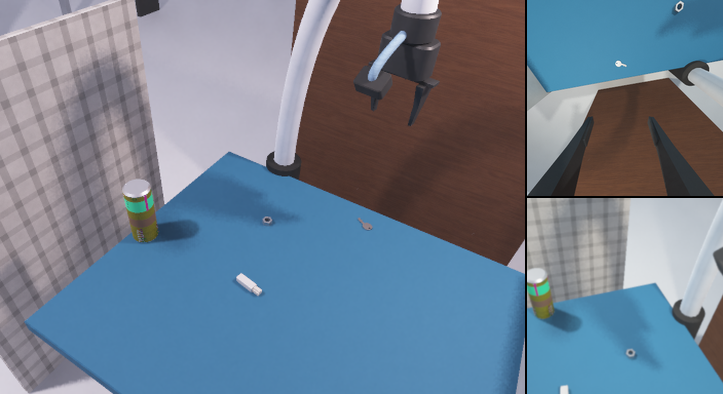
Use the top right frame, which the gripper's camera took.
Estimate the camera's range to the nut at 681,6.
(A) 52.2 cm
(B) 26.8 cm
(B) 26.8 cm
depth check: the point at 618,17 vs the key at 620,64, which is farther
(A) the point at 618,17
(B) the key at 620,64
(B) the key at 620,64
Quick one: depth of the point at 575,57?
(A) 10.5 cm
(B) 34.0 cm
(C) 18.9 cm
(B) 34.0 cm
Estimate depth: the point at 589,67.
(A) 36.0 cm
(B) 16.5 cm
(A) 36.0 cm
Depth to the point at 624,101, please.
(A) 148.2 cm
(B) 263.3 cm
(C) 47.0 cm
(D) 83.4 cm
(D) 83.4 cm
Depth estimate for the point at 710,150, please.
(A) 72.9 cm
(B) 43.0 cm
(B) 43.0 cm
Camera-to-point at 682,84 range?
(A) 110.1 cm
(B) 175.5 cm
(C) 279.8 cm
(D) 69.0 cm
(A) 110.1 cm
